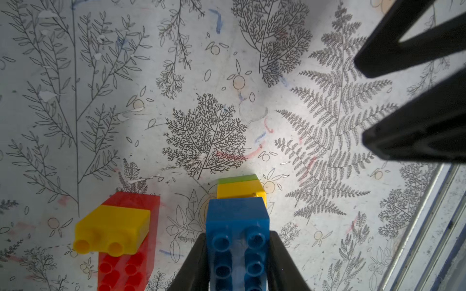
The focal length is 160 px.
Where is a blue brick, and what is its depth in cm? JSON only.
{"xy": [237, 221], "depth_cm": 7.8}
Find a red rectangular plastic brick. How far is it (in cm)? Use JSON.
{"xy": [125, 272], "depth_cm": 11.3}
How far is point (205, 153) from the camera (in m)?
0.126
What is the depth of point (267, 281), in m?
0.085
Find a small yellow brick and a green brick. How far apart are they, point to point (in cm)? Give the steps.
Small yellow brick: pixel (112, 230), depth ≈ 8.9 cm
Green brick: pixel (250, 177), depth ≈ 13.0 cm
Difference in the image plane ≈ 8.1 cm
Depth difference = 13.0 − 8.9 = 4.1 cm
Distance = √(difference in the image plane² + depth difference²) = √(8.1² + 4.1²) = 9.1 cm
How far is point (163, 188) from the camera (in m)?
0.127
